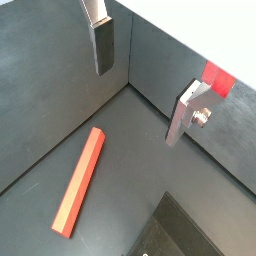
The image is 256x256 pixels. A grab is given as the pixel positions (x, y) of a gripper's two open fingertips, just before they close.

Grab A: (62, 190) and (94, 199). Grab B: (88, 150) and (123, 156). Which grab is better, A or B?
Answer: A

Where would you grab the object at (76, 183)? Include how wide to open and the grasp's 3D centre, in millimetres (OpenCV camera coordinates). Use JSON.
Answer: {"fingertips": [[74, 159], [101, 182]], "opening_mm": 66, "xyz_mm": [-71, 59, 296]}

